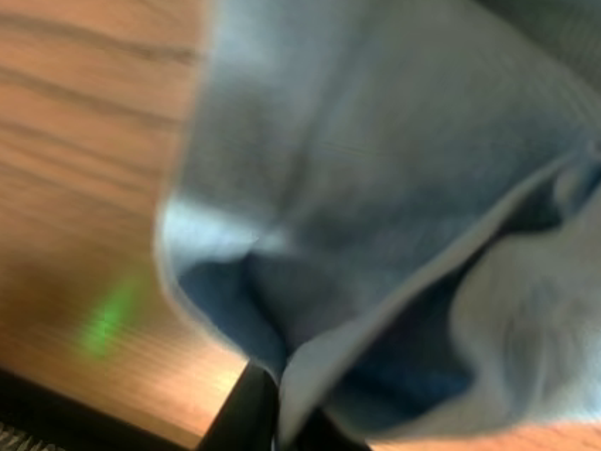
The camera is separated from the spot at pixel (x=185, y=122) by 77 millimeters.
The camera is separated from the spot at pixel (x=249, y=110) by 73 millimeters.
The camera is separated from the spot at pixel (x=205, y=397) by 154 millimeters.
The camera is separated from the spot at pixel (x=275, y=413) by 76 millimeters.
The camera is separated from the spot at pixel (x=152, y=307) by 122 millimeters.
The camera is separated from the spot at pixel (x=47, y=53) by 74 millimeters.
